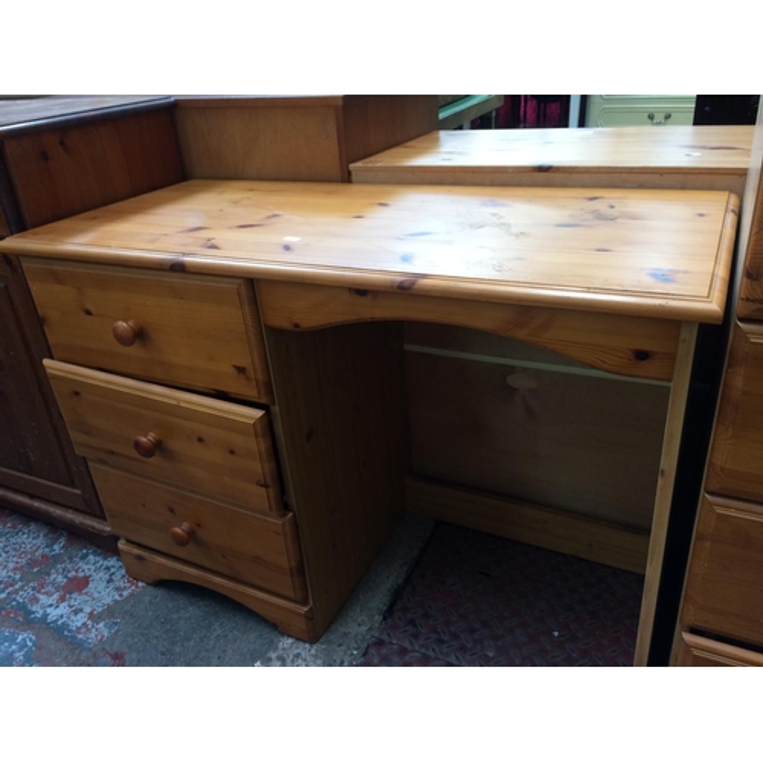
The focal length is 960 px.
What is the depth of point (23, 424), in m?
2.154
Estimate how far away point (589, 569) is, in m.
2.099
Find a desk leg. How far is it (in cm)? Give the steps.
Position in the image: (664, 486)
Opposite edges: (640, 666), (688, 324)
Size in pixels = √((688 - 640)² + (666 - 324)²) = 345 px
True size ≈ 51.9 cm
Distance = focal length × true size / size in pixels = 960 × 51.9 / 345 = 144.4 cm
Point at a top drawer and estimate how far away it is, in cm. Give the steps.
Position in the image: (154, 325)
Opposite edges: (32, 292), (264, 353)
Size in pixels = √((264 - 32)² + (353 - 292)²) = 240 px
True size ≈ 42.7 cm
Distance = focal length × true size / size in pixels = 960 × 42.7 / 240 = 170.8 cm
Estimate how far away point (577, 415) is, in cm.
200.7
